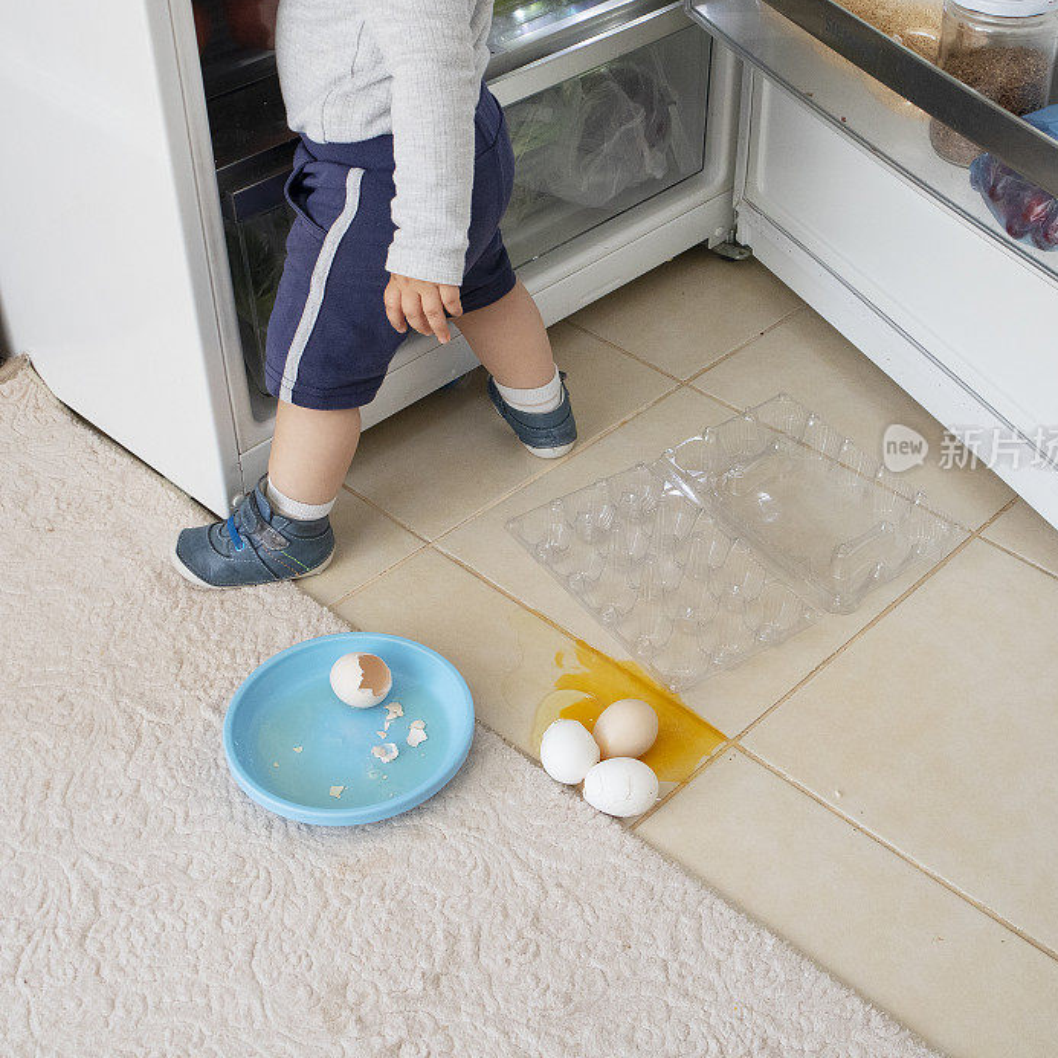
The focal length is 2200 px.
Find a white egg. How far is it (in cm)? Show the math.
Position in the image: (622, 787)
Opposite edges: (585, 787), (657, 788)
Size in pixels = √((657 - 585)² + (788 - 787)²) = 72 px
Actual size ≈ 5.3 cm
Depth = focal length × actual size / size in pixels = 2200 × 5.3 / 72 = 161.9 cm
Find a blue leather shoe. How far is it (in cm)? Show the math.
Position in the image: (254, 547)
Opposite edges: (174, 556), (333, 536)
Size in pixels = √((333 - 174)² + (556 - 536)²) = 160 px
Actual size ≈ 13.3 cm
Depth = focal length × actual size / size in pixels = 2200 × 13.3 / 160 = 182.9 cm
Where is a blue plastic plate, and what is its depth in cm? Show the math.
Position in the image: (347, 732)
Opposite edges: (225, 747), (472, 716)
Size in pixels = √((472 - 225)² + (747 - 716)²) = 249 px
Actual size ≈ 19.3 cm
Depth = focal length × actual size / size in pixels = 2200 × 19.3 / 249 = 170.5 cm
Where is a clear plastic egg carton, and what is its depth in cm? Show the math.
Position in the image: (733, 538)
Opposite edges: (554, 574), (962, 529)
Size in pixels = √((962 - 554)² + (574 - 529)²) = 410 px
Actual size ≈ 35.4 cm
Depth = focal length × actual size / size in pixels = 2200 × 35.4 / 410 = 190.0 cm
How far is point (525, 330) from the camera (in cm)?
192.5
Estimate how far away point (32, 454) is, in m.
1.983
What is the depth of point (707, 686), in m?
1.766
